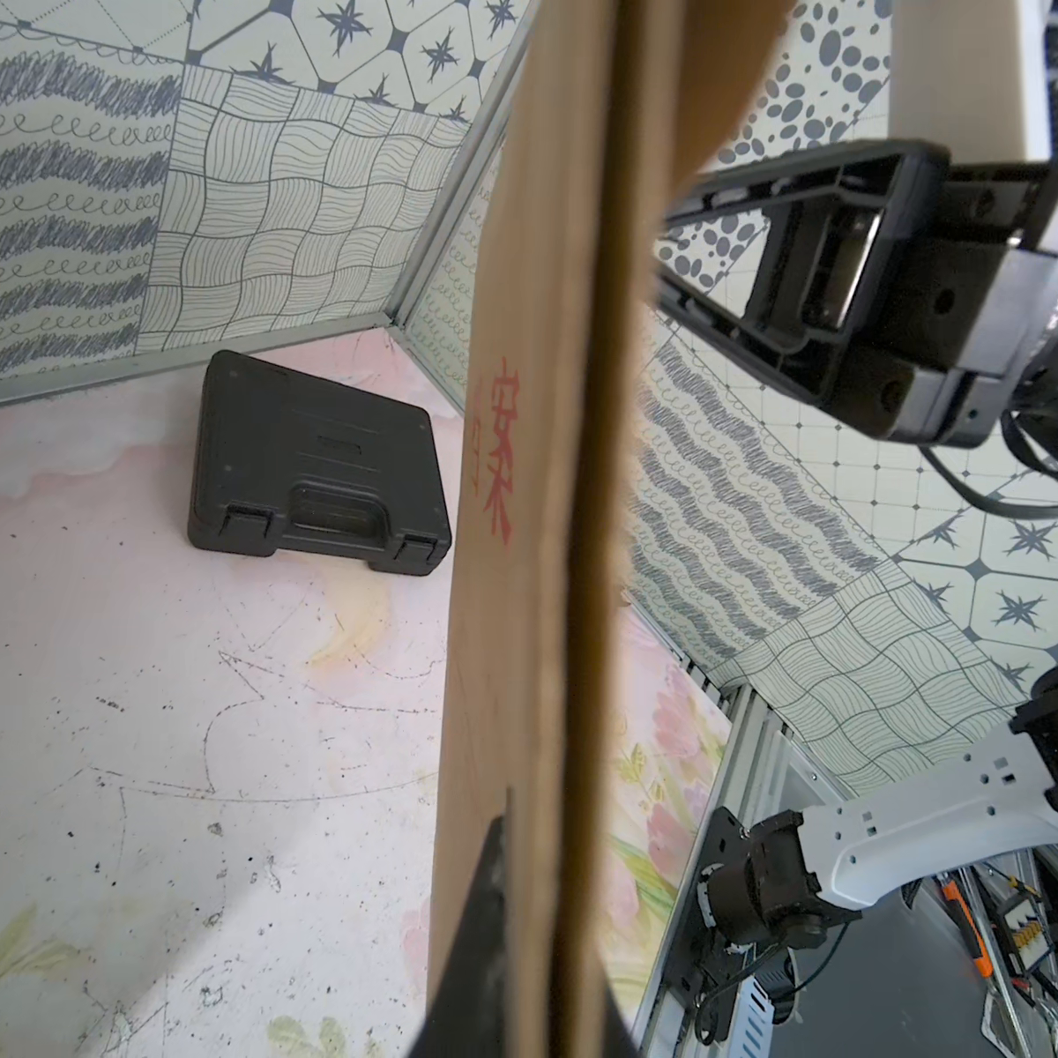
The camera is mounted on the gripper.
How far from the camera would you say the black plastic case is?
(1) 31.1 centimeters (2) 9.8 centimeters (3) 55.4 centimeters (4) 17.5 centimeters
(3)

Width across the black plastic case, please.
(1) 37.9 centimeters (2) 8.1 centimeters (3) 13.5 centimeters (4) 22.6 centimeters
(4)

